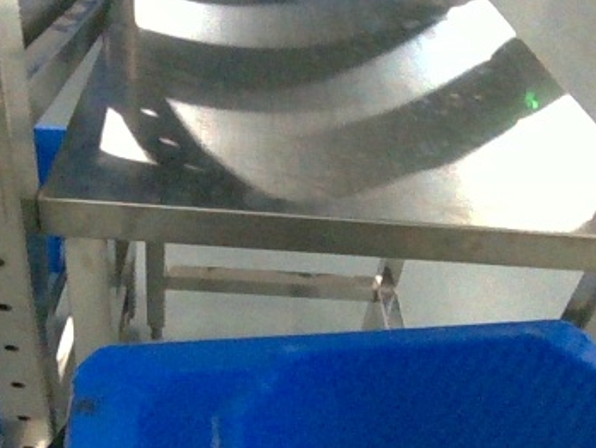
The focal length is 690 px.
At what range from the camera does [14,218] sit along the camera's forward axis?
0.491 meters

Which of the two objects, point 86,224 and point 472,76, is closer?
point 86,224

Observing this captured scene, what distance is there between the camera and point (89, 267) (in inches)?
22.75

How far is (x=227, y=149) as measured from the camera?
62.8 cm

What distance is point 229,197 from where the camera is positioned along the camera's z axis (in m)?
0.563

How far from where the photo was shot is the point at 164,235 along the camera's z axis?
554 millimetres

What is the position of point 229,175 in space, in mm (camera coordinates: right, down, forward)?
(-59, -41, 591)

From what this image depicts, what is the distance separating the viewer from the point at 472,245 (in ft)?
1.912

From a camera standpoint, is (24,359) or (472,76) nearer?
(24,359)

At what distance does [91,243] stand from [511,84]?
20.74 inches

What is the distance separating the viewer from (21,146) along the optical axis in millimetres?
478

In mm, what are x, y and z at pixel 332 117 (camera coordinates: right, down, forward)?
(33, -108, 708)

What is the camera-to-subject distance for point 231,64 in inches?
30.91

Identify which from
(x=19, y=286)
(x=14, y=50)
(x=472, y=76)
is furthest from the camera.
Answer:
(x=472, y=76)

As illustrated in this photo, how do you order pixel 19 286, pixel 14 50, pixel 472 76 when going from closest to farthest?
1. pixel 14 50
2. pixel 19 286
3. pixel 472 76

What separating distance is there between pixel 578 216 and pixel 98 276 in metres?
0.413

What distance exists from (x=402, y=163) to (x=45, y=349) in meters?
0.361

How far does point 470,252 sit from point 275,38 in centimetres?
41.6

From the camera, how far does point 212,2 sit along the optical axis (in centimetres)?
94.7

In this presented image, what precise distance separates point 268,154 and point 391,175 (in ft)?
0.365

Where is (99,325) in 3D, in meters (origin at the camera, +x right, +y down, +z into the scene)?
(-0.181, 0.093, 0.618)

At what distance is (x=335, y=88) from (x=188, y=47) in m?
0.187

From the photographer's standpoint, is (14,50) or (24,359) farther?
(24,359)
